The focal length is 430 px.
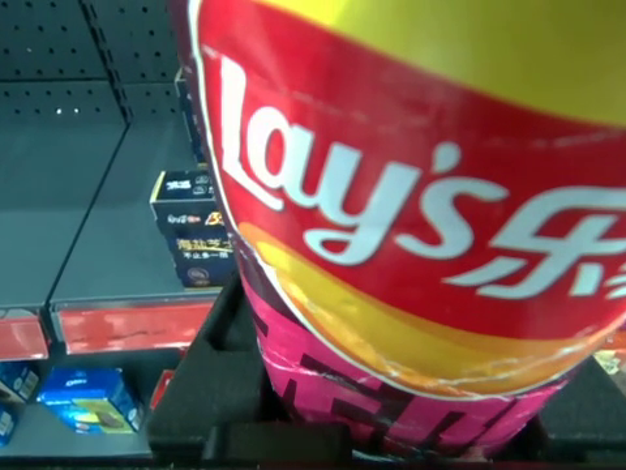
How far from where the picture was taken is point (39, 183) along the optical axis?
1.610 feet

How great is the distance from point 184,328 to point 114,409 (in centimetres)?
35.9

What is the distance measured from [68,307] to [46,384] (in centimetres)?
34.3

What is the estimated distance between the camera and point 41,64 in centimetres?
52.6

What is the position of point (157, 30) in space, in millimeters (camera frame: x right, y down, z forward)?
(-179, -235, 502)

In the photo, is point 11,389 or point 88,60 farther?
point 11,389

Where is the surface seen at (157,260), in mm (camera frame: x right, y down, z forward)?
(-146, 24, 411)

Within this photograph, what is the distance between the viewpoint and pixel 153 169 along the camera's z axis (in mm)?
504

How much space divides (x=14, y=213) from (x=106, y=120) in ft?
0.549

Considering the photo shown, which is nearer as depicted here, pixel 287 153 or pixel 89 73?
pixel 287 153

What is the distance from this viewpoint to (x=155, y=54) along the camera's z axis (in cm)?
52.2

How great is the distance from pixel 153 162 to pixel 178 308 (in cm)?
20.8

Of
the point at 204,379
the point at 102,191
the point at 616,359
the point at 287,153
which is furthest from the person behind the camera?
the point at 616,359

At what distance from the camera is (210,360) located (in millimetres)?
82

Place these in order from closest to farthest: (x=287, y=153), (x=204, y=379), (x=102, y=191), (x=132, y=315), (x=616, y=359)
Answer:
(x=287, y=153), (x=204, y=379), (x=132, y=315), (x=102, y=191), (x=616, y=359)

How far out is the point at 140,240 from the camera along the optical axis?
0.429m

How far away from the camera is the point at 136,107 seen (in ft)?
1.849

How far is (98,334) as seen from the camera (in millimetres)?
390

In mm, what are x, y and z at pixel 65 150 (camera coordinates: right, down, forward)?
(-294, -100, 527)

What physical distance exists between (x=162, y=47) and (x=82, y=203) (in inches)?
8.04

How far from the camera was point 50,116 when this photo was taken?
1.841 ft

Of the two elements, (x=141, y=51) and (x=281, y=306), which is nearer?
(x=281, y=306)
